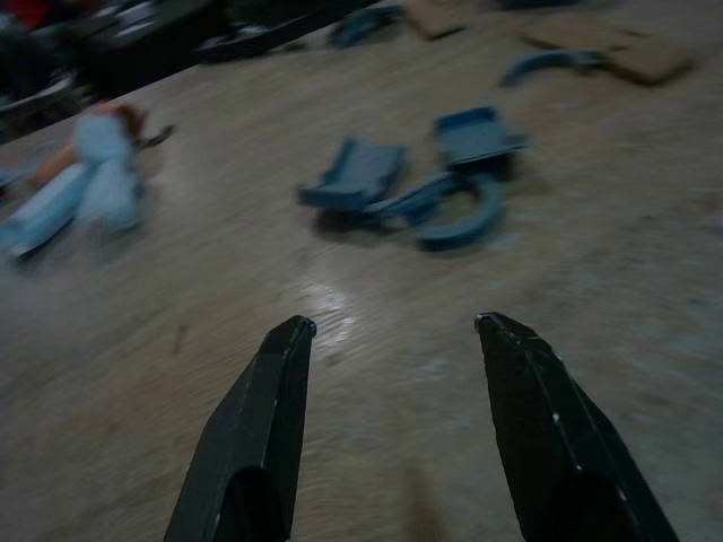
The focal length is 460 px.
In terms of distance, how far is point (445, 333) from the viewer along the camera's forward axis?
0.215 meters

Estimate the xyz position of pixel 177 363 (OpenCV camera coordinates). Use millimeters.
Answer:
(-102, 50, 249)

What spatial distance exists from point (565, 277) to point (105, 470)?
23.4 cm

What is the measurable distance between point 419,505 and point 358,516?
0.90 inches

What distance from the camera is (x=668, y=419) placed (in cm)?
16.6

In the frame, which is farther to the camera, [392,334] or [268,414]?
[392,334]

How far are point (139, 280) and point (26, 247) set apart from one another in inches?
5.34

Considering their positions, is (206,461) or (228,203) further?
(228,203)

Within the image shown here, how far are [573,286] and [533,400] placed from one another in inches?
5.97

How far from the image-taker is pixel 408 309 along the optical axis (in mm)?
230

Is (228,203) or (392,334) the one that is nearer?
(392,334)

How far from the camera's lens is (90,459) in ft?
0.723

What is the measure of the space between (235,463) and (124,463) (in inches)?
7.41

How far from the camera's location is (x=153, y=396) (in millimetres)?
237

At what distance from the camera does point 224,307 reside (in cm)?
26.9

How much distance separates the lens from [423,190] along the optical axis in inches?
10.49

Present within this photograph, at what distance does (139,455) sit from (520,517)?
19.3 centimetres

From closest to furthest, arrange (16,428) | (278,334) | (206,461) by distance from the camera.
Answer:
1. (206,461)
2. (278,334)
3. (16,428)

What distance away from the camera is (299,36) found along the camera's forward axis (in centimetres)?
54.7

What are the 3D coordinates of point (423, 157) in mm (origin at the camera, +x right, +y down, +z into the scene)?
(39, -78, 318)

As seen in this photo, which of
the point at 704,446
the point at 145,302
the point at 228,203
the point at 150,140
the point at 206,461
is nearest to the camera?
the point at 206,461

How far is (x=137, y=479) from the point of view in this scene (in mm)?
206

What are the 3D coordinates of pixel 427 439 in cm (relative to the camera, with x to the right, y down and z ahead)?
(2.4, 6.7, 18.3)
